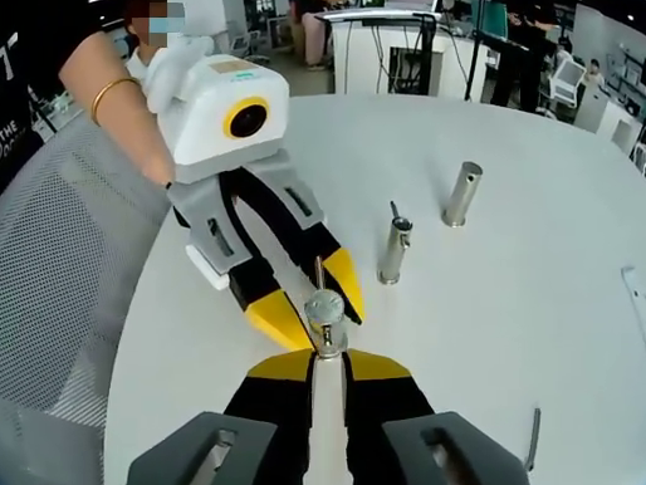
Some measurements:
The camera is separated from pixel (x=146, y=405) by 143 mm.
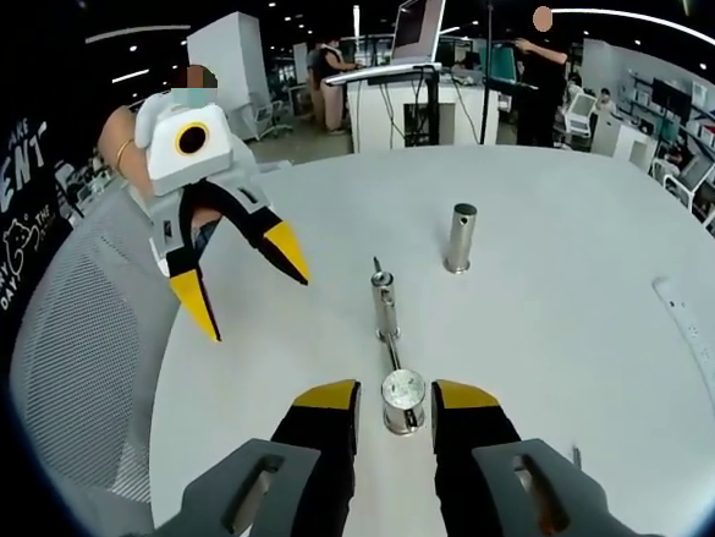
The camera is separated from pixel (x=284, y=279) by 257 mm.
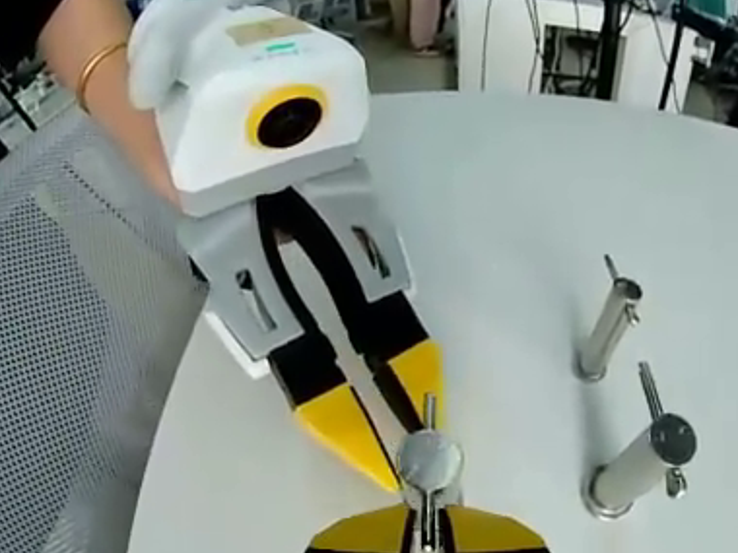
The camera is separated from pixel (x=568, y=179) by 313 mm.
